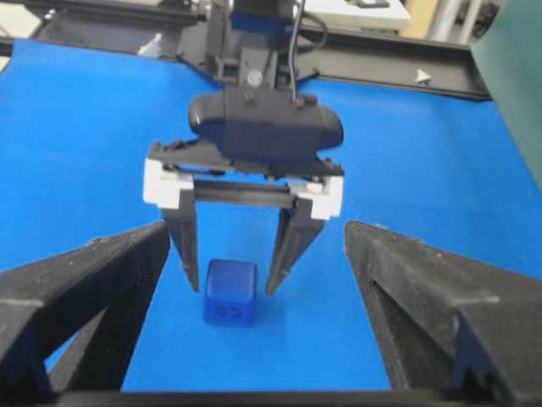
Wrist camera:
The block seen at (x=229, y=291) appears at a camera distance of 17.2in.
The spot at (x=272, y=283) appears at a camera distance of 16.0in.
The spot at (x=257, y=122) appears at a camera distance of 11.5in.
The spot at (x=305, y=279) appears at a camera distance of 19.9in.
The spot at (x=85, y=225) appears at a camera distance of 20.3in.
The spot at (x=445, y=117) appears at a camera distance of 29.6in.
